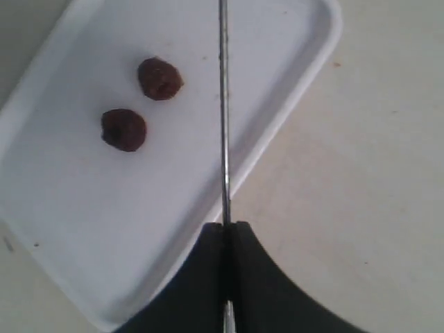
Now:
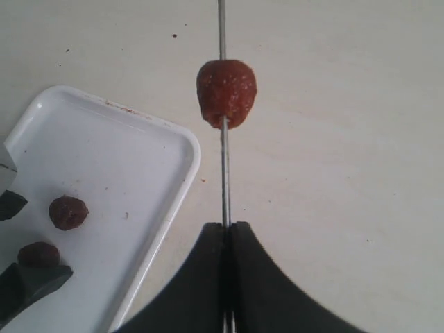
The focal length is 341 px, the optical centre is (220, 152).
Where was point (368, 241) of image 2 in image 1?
out of view
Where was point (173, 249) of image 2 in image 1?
[285, 146]
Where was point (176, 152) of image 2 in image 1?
[305, 20]
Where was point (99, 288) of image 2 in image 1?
[190, 174]
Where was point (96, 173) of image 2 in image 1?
[194, 36]
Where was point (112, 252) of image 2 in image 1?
[207, 136]
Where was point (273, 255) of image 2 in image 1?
[427, 179]
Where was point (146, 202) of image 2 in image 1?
[256, 83]
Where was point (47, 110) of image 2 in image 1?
out of view
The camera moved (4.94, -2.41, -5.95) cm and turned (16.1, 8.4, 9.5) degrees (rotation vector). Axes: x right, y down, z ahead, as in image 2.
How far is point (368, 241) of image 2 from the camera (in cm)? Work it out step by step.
Match in image 1: out of view, so can't triangulate
Depth by eye ≈ 23.8 cm
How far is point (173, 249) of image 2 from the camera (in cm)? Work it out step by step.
Match in image 1: (285, 146)
Lens distortion: small
Corrected for the turn = (285, 146) rotated by (-16.1, -8.4, -9.5) degrees = (242, 236)
Parallax in x = 242 - 173 = 69 px
Pixels from centre = 242 - 220 = 22 px
Depth = (focal length × move right - pixels from centre × move ahead) / parallax = (341 × 4.94 - 22 × (-5.95)) / 69 = (1684.54 - (-130.9)) / 69 = 1815.44 / 69 = 26.3 cm
